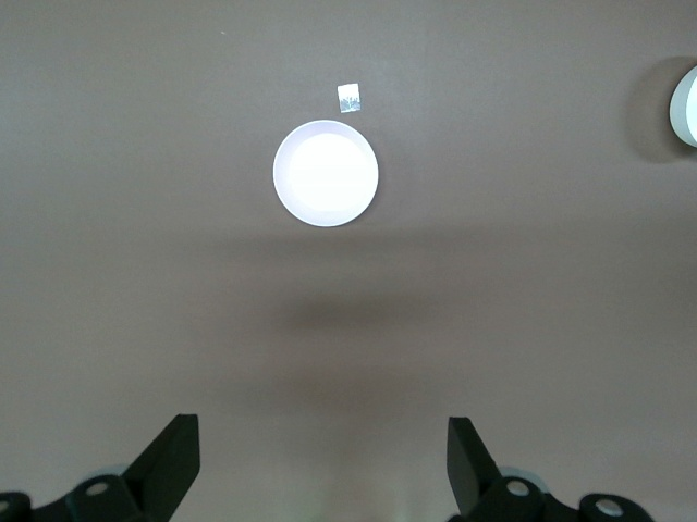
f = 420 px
From the camera, how far is the white bowl at x=326, y=174? Use a full sentence. The estimated depth of the white bowl at x=326, y=174 from the camera is 51.6 cm.
depth from camera for the small pale tag at x=349, y=99
Use a full sentence. The small pale tag at x=349, y=99 appears at a camera distance of 49.5 cm.
Give me the range from the camera to the spot at x=587, y=307. Use a full sentence. The spot at x=587, y=307 lies at roughly 54.7 cm from the camera.
am i right that the spot at x=423, y=70 is further from camera than the spot at x=266, y=327
(Y/N) N
Calculate the distance from the white bowl at x=326, y=174 to the small pale tag at x=349, y=99. Use a full sentence. A straight line from the white bowl at x=326, y=174 to the small pale tag at x=349, y=99 would be 9.1 cm long.
The spot at x=387, y=397: more than 90 cm from the lens or not? (Y/N) N
